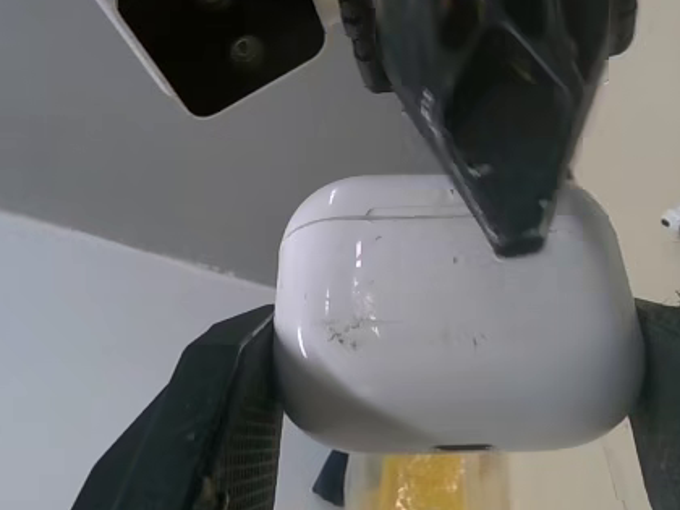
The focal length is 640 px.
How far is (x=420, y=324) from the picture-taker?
8.5 centimetres

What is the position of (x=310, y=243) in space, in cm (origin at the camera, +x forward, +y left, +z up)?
(9.5, 0.4, 0.2)

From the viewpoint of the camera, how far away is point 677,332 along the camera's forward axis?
77 millimetres

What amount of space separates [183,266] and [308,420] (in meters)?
0.87

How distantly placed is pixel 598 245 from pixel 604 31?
33 mm

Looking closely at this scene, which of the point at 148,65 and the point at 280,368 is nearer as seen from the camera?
the point at 280,368

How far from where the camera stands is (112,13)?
14.8 cm

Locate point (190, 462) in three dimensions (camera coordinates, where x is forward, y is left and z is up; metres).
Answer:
(0.064, 0.015, -0.021)

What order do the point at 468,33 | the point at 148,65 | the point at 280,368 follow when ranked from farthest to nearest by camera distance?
1. the point at 148,65
2. the point at 280,368
3. the point at 468,33

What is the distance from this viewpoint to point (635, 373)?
0.271 ft

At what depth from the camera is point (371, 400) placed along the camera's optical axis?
84 mm

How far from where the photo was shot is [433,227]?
0.09 metres

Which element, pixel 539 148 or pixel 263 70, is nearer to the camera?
pixel 539 148

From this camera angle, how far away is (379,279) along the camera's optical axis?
8.9cm

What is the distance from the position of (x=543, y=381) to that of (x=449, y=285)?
1.8 centimetres

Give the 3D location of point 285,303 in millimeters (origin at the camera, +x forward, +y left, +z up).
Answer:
(92, 8, -7)

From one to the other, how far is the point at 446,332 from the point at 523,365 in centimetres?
1.1

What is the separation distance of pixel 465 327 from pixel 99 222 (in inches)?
35.71

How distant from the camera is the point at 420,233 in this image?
0.09 metres

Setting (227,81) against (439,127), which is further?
(227,81)

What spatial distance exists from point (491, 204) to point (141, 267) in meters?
0.88

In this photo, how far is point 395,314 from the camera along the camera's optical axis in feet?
0.28

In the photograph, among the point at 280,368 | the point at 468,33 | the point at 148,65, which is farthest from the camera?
the point at 148,65
